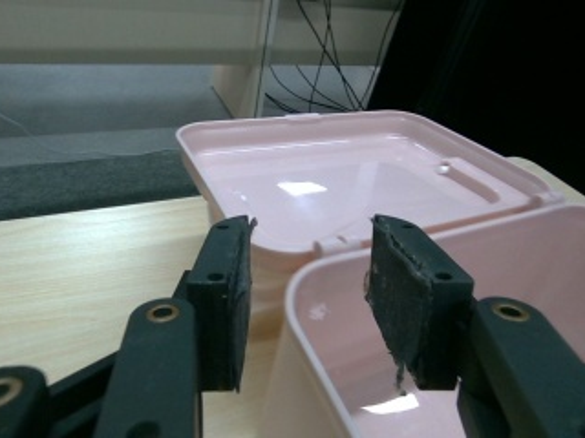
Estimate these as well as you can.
Question: Compute the depth of the spot at pixel x=68, y=145 in camera coordinates. Spell it out.
Answer: One hundred forty-four centimetres.

Question: Depth ordering question: the spot at pixel x=229, y=114 in front of the spot at pixel x=415, y=139 relative to the camera? Reply YES or NO.
Answer: NO.

Question: Relative to the camera, is the spot at pixel x=123, y=263 nearer than the spot at pixel x=81, y=393? Reply YES or NO.
Answer: NO.

Question: ok so the spot at pixel x=200, y=52 and the spot at pixel x=456, y=135, which one is further away from the camera in this shot
Answer: The spot at pixel x=200, y=52.

